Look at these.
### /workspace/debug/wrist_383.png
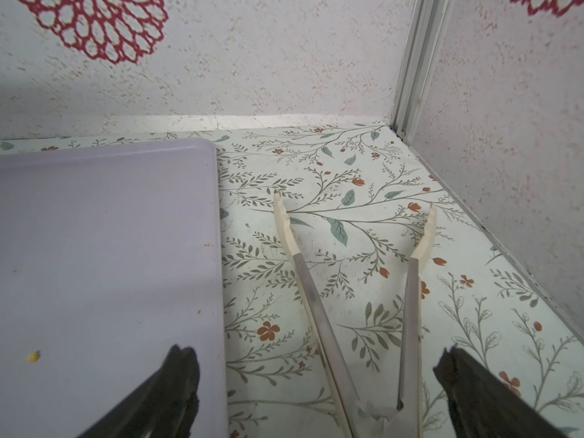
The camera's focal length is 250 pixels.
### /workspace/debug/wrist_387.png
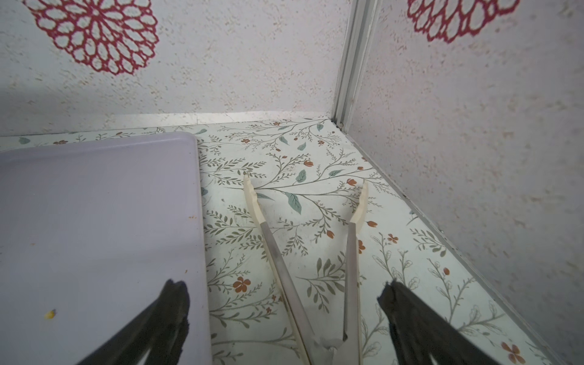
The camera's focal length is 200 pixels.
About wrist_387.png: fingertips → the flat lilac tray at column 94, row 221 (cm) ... 25
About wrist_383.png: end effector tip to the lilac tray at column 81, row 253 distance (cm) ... 24
